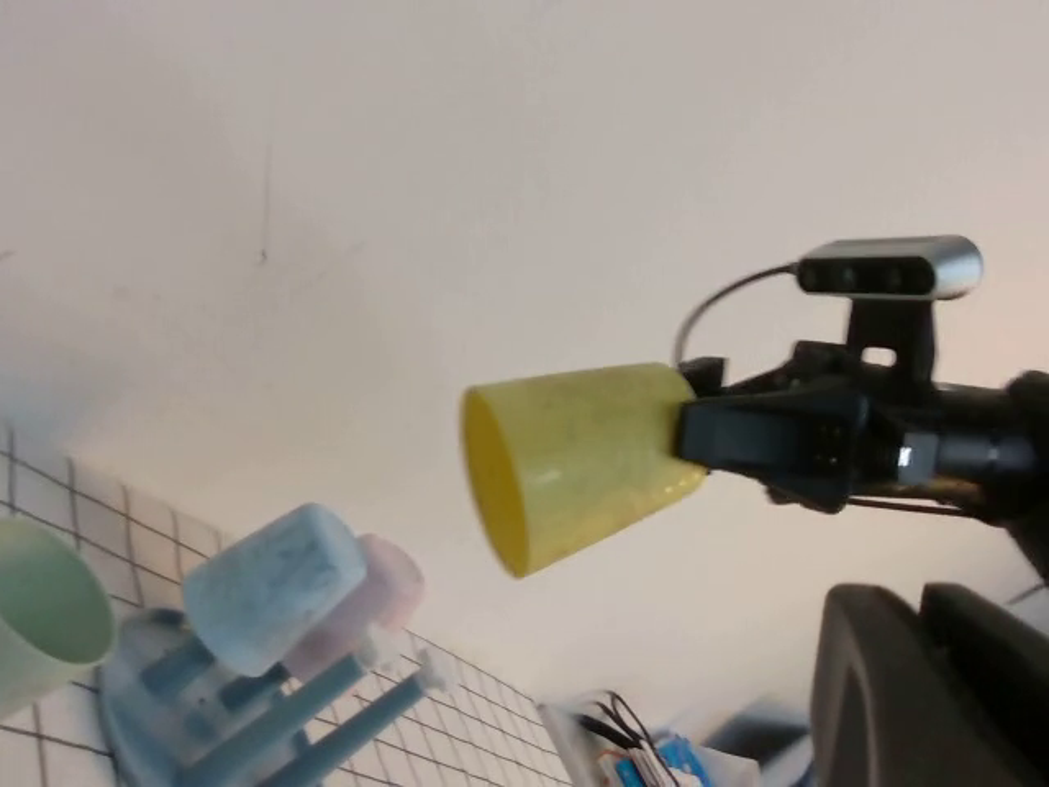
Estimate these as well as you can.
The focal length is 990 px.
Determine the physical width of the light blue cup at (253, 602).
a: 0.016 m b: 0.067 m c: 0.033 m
b

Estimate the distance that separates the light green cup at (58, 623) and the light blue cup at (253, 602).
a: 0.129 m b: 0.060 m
a

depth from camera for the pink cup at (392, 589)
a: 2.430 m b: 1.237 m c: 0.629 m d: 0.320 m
c

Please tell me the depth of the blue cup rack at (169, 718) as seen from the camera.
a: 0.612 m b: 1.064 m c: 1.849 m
a

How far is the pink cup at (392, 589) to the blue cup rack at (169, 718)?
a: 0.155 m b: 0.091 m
a

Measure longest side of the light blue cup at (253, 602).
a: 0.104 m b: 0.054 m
a

